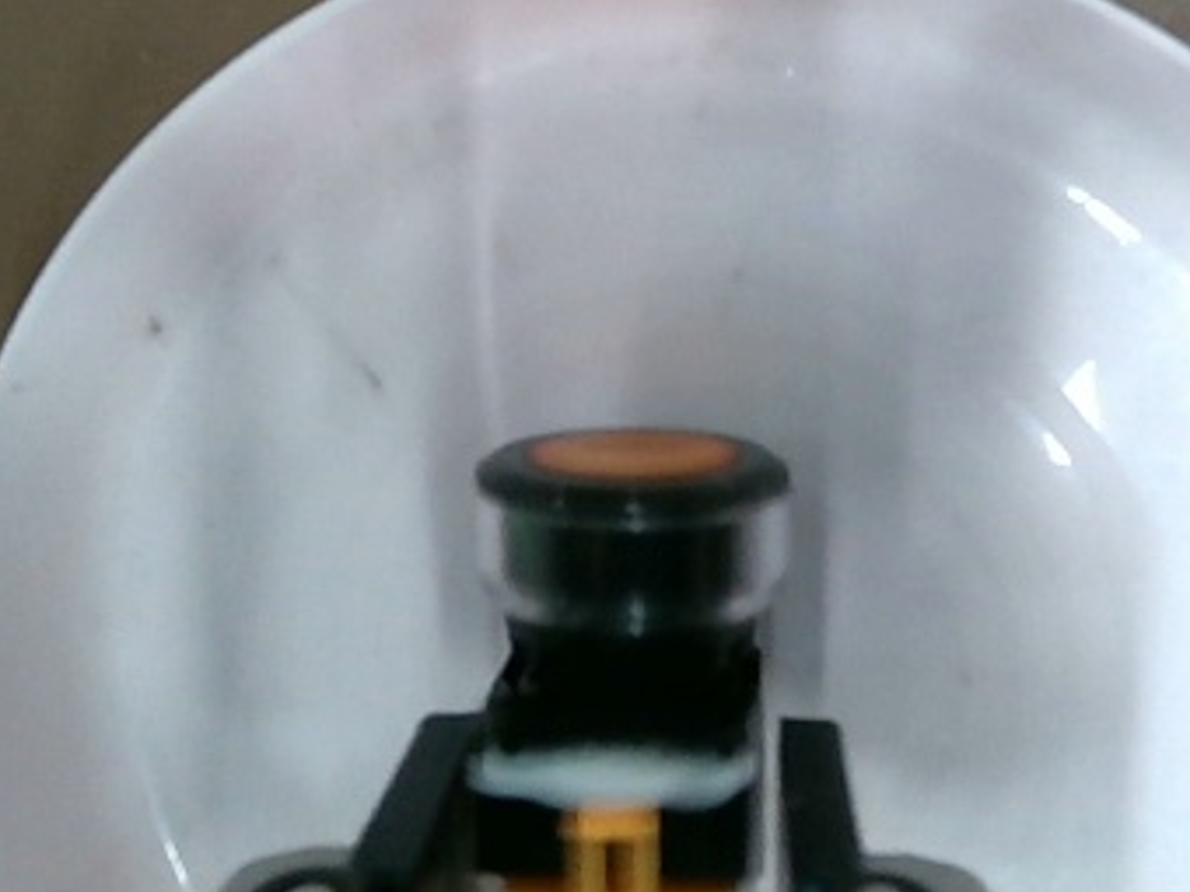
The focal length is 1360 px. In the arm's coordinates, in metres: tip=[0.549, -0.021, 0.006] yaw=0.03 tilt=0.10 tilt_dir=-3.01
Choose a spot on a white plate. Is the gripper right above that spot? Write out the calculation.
White plate: at (1163, 610)
Spot straight below the gripper: (637, 802)
Offset right in the image ≈ 0.062 m
Offset up in the image ≈ 0.024 m
Image right, in the arm's axes = (cos(yaw), sin(yaw)) = (cos(0.03), sin(0.03)) = (1.000, 0.030)
Image up, in the arm's axes = (-sin(yaw), cos(yaw)) = (-0.030, 1.000)
Move = offset right × image right + offset up × image up = 0.062 × (1.000, 0.030) + 0.024 × (-0.030, 1.000) = (0.061, 0.026) m
Goal = tip + move = (0.549, -0.021) + (0.061, 0.026) = (0.610, 0.005) m
Length of the move = √(0.061² + 0.026²) = 0.066 m
Lined up (within 0.02 m)? 0.066 ≥ 0.02, so no
